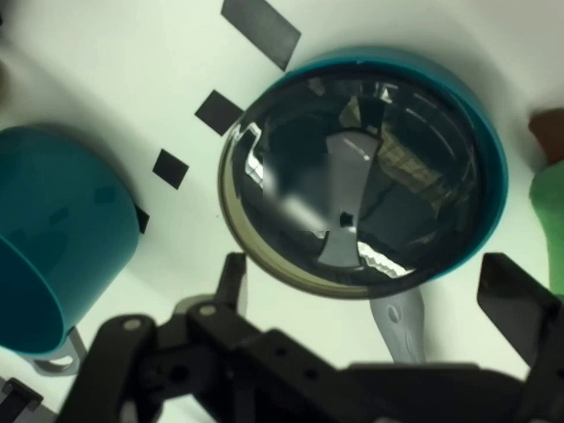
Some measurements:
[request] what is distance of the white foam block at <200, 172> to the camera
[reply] No white foam block visible.
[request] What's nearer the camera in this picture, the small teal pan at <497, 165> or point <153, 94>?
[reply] The small teal pan at <497, 165>.
